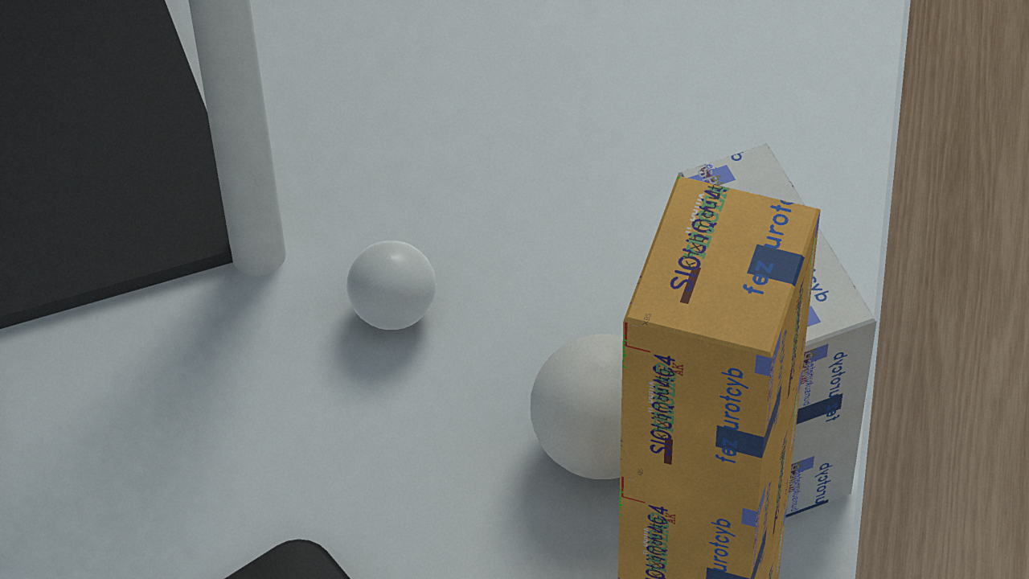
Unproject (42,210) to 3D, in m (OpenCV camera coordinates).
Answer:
(-0.152, -0.025, 0.852)

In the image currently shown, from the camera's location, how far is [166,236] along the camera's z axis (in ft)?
2.771

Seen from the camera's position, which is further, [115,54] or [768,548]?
[115,54]

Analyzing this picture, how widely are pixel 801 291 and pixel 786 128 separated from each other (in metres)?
0.245

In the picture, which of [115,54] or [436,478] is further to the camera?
[115,54]

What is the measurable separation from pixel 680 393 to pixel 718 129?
0.257 metres

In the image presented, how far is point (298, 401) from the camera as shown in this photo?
2.664 feet

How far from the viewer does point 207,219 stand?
0.849 meters

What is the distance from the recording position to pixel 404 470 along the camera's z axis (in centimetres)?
79.6

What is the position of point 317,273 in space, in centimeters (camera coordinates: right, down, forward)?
(-6.2, -0.5, 84.2)

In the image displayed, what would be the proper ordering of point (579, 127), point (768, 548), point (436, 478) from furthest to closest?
point (579, 127) → point (436, 478) → point (768, 548)

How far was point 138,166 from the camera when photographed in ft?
2.830

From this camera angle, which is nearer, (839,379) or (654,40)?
(839,379)

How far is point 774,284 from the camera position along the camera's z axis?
0.621 m

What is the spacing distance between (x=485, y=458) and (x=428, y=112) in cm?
14.0

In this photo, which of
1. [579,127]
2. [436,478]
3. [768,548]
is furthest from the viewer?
[579,127]

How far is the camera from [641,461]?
2.164ft

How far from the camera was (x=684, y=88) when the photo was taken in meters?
0.886

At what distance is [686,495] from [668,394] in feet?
0.138

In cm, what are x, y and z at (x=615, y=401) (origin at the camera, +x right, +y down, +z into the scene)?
(2.9, 3.2, 76.1)

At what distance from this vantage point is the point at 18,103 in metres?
0.880

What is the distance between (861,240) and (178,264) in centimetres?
21.7

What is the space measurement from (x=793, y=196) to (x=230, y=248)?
0.638 feet
